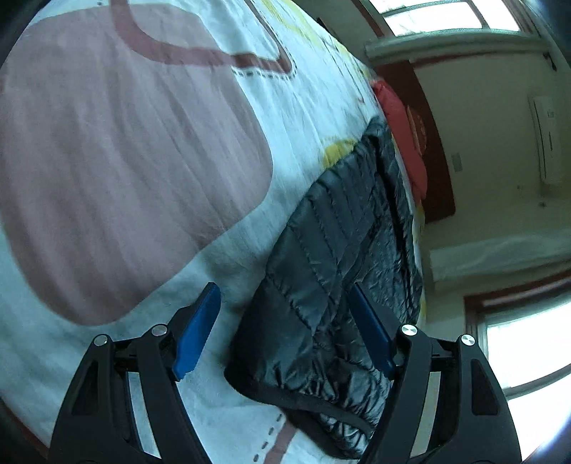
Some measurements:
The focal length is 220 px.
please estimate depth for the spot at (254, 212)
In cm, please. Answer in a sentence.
The camera is separated from the spot at (254, 212) by 13.5 cm.
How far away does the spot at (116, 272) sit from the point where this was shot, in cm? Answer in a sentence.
The z-distance from the camera to the spot at (116, 272) is 6.7 cm.
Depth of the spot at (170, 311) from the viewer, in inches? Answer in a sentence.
The estimated depth of the spot at (170, 311) from the camera is 3.4 in.
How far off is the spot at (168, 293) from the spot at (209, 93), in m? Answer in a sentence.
Measured in 3D, the distance from the spot at (209, 93) to the spot at (168, 293) is 0.116 m.
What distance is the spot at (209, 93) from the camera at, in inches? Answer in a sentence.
The distance between the lens and the spot at (209, 93) is 4.4 in.
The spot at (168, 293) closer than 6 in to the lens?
Yep
